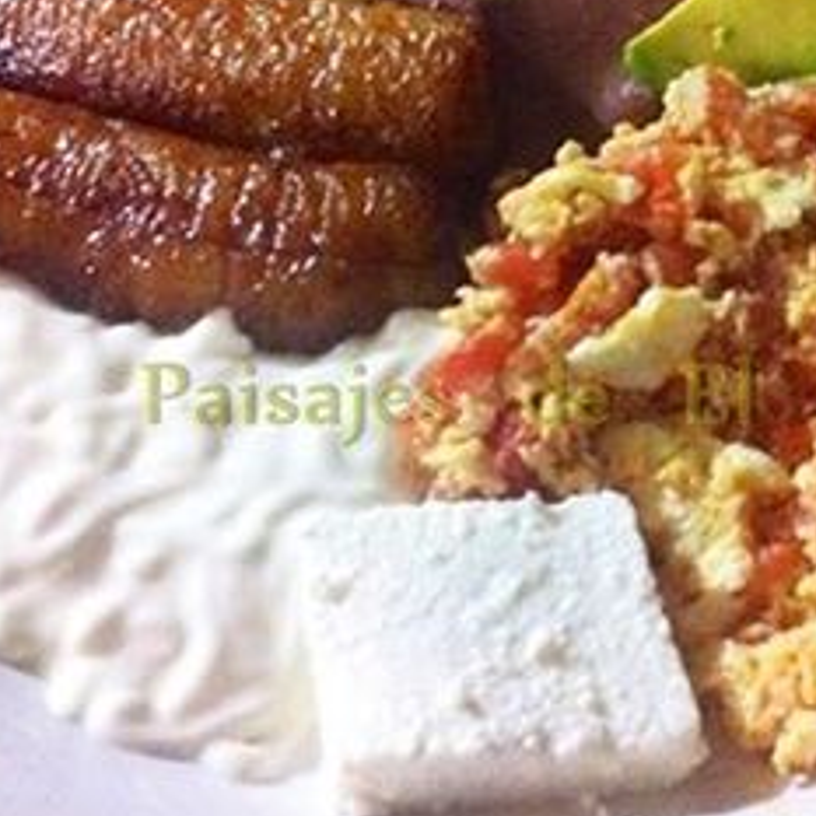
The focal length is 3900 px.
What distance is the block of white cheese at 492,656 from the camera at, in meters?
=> The camera is 0.547 meters from the block of white cheese at 492,656.
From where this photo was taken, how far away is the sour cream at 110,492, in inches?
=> It's about 22.7 inches away.
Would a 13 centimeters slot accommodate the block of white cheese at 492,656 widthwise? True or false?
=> True.
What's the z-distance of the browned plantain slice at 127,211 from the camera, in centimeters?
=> Maybe 60.2 centimeters.
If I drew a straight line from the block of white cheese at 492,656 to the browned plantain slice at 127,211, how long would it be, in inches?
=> My estimate is 4.0 inches.
